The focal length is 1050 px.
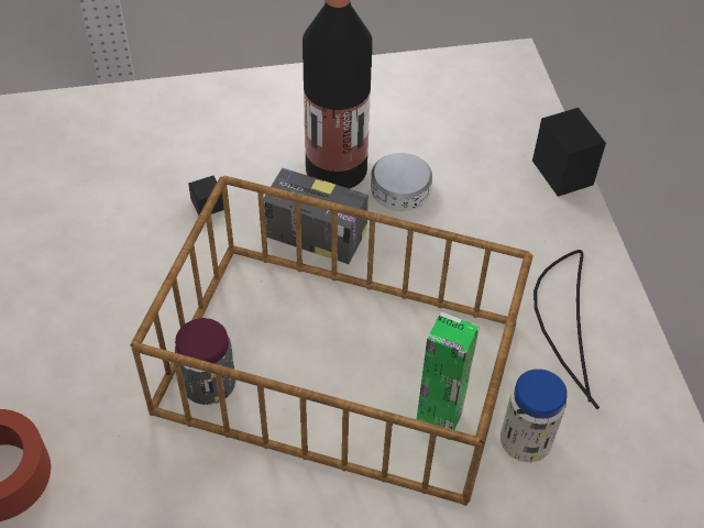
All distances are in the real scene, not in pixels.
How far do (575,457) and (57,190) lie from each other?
781 mm

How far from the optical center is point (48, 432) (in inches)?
48.35

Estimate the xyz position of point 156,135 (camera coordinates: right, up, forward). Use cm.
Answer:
(-28.3, 18.6, 152.7)

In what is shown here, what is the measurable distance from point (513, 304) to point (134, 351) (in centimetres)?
41.9

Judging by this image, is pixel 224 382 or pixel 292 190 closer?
pixel 224 382

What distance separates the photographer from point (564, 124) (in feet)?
4.706

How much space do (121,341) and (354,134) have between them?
1.321 ft

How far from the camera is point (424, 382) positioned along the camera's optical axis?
3.804 feet

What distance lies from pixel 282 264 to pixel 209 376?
0.749 feet

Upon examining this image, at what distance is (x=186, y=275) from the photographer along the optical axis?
1.372 meters

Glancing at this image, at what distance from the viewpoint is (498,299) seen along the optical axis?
1357mm

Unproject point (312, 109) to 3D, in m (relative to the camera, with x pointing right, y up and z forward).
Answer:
(-0.051, 0.201, 1.362)

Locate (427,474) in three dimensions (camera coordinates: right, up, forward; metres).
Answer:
(0.083, -0.232, 1.149)

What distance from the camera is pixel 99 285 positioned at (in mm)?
1360

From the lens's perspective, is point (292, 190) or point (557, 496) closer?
point (557, 496)

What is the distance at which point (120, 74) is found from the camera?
2.371m

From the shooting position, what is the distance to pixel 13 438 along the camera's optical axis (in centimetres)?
119.9

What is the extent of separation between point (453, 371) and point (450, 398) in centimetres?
5.6

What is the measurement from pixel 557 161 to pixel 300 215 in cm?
36.9

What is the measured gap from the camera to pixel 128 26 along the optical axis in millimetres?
2671
